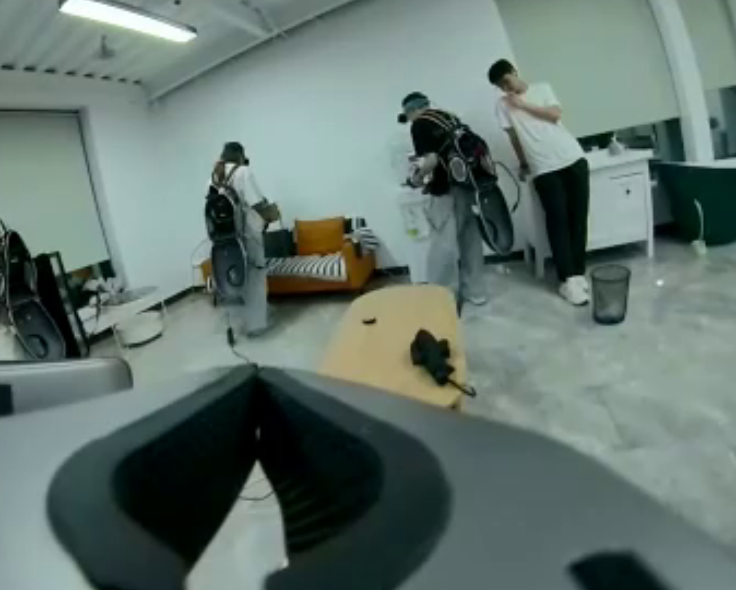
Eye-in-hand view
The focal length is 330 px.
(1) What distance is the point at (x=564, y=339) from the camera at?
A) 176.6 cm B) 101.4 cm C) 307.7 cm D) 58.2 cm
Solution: A)
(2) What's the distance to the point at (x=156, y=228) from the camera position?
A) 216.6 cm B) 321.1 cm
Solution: B)
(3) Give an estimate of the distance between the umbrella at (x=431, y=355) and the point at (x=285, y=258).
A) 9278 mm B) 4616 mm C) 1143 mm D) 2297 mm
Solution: D)
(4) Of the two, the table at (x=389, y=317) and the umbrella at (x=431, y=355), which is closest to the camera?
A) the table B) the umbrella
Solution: B)
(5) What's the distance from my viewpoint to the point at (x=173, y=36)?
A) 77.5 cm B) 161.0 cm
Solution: B)
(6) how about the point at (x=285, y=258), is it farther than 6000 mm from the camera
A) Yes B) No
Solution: B)
